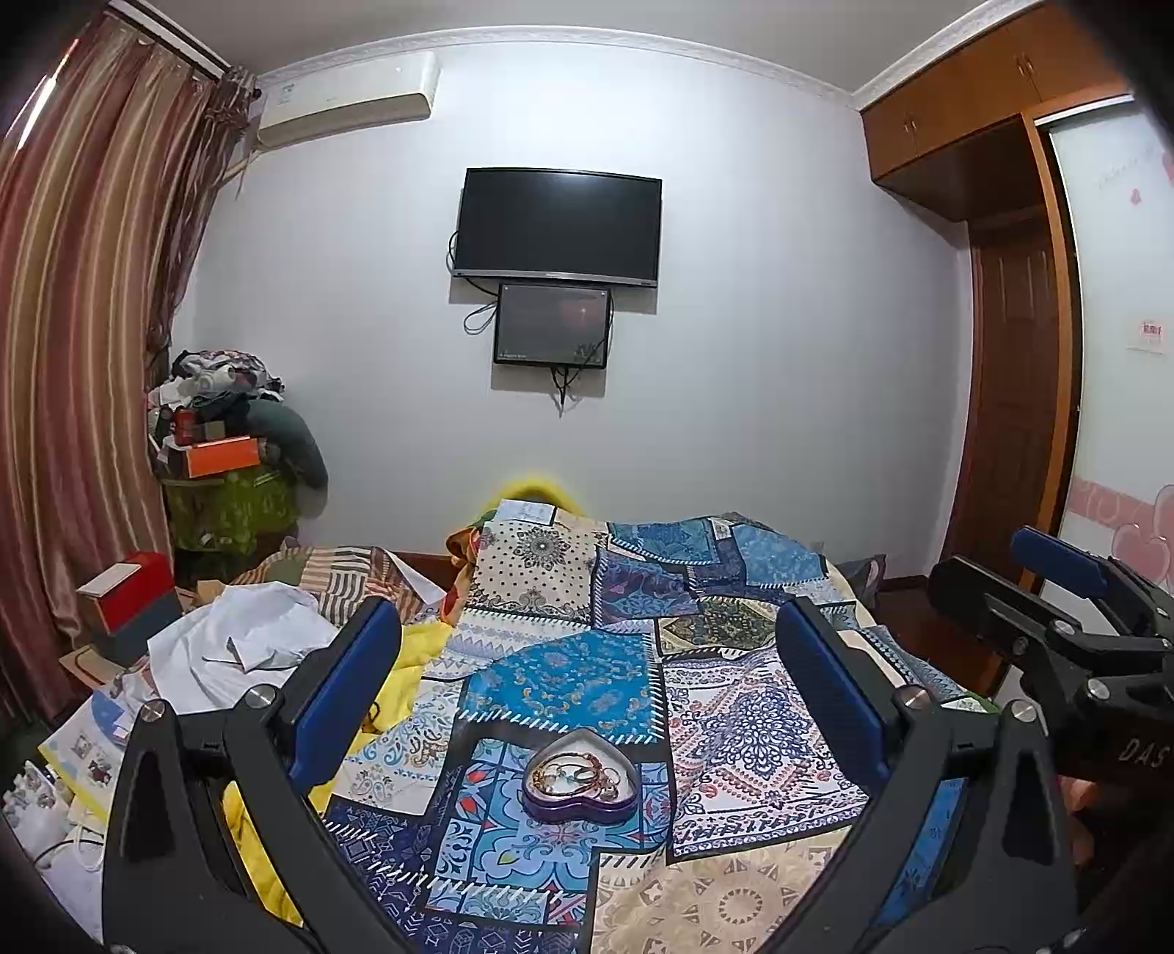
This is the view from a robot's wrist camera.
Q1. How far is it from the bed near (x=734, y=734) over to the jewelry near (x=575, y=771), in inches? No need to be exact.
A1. around 6 in

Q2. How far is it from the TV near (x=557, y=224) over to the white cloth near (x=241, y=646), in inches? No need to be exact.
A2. around 61 in

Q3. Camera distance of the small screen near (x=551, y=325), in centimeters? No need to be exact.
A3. around 150 cm

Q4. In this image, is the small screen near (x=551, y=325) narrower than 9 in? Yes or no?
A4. no

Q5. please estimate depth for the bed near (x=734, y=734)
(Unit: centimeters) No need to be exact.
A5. around 37 cm

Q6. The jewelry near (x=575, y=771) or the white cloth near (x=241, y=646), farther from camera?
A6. the white cloth

